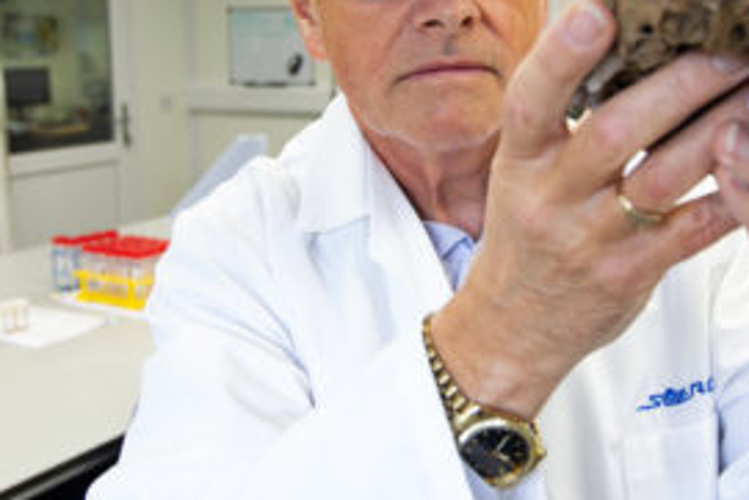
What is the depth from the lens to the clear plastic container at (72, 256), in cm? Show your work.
Edge pixels: (51, 238), (113, 237)
Physical size across the line of sight ≈ 16.4 cm
Size in pixels = √((113 − 51)² + (238 − 237)²) = 62 px
Focal length ≈ 980 px
Depth = focal length × physical size / size in pixels = 980 × 16.4 / 62 = 259.2 cm
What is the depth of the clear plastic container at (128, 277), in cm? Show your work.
Edge pixels: (77, 272), (155, 272)
Physical size across the line of sight ≈ 20.0 cm
Size in pixels = 155 − 77 = 78 px
Depth = focal length × physical size / size in pixels = 980 × 20.0 / 78 = 251.3 cm
